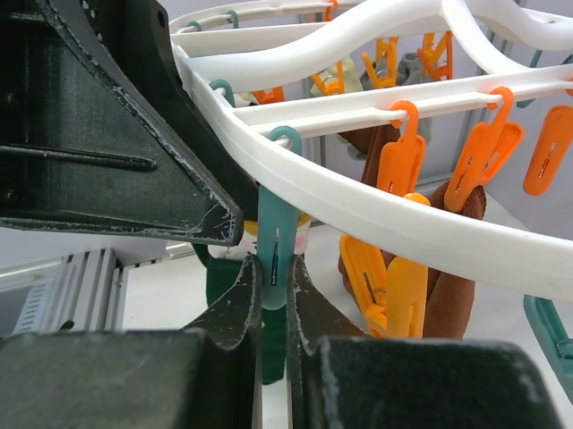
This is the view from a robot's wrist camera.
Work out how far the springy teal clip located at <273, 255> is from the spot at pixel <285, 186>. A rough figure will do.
31 mm
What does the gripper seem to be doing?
Handling a clip on a drying hanger
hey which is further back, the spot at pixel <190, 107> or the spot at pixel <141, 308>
The spot at pixel <141, 308>
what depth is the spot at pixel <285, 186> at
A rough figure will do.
110 mm
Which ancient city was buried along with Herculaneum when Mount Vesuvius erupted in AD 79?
Pompeii was buried along with Herculaneum in that eruption.
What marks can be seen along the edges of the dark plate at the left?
Pale scuffs and scratches
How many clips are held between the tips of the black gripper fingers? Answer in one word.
One
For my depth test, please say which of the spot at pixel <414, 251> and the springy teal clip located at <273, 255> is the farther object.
The springy teal clip located at <273, 255>
